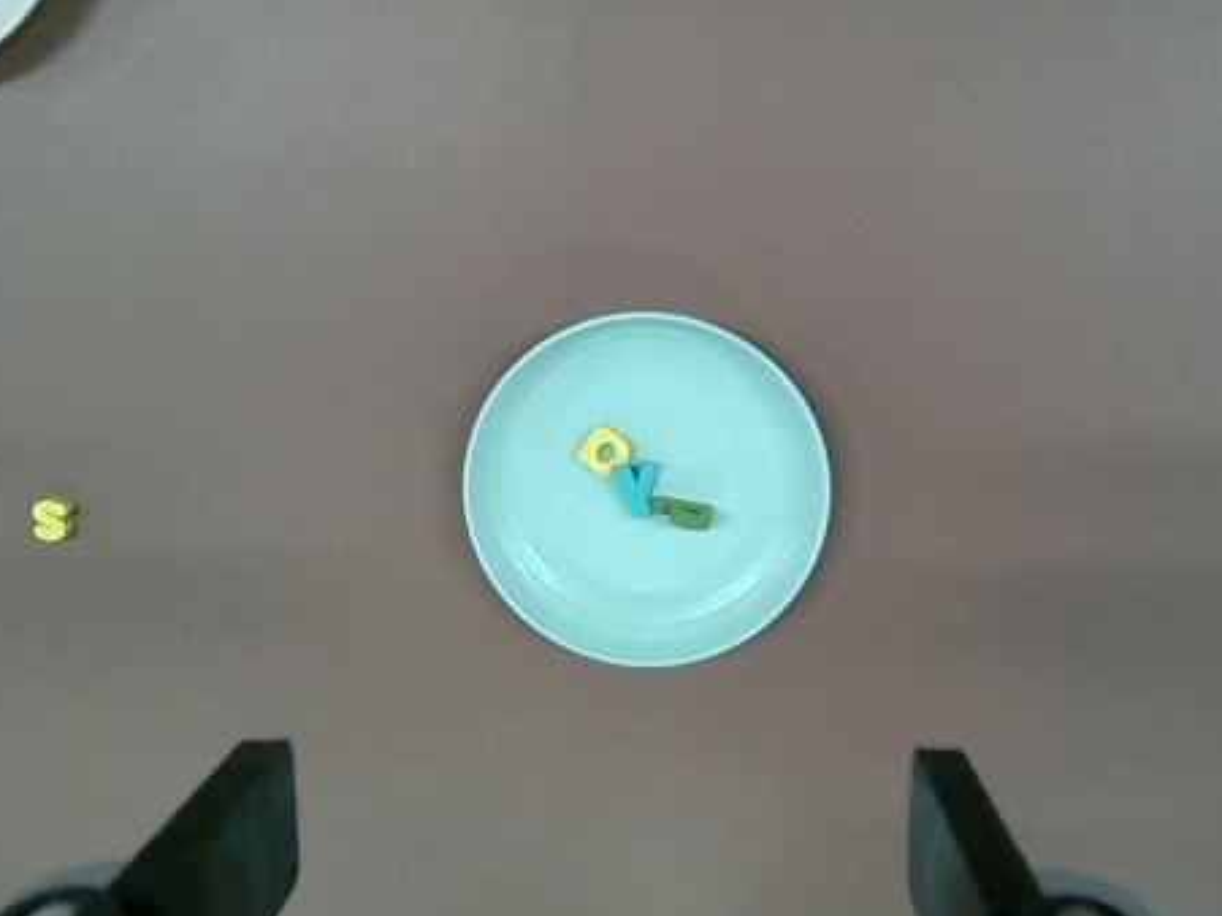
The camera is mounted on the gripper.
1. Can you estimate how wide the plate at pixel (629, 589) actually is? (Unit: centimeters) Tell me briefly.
I'd put it at 19.9 cm.
